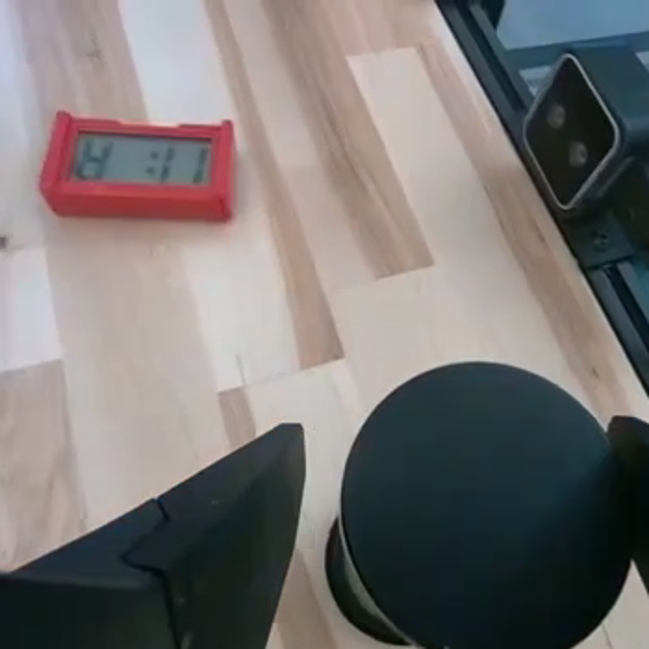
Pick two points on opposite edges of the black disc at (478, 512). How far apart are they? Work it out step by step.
Actual span: about 4.6 cm
Opposite edges: (343, 479), (631, 551)
Span in the image = sqrt((631 - 343)^2 + (551 - 479)^2) = 297 px
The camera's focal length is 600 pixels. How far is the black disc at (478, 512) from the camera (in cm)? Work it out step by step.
Distance = focal length * actual span / span in the image = 600 * 4.6 / 297 = 9.3 cm
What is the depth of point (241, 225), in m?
0.222
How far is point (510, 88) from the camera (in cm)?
27.2
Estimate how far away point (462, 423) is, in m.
0.098
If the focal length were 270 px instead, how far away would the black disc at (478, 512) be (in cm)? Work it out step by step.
Distance = focal length * actual span / span in the image = 270 * 4.6 / 297 = 4.2 cm
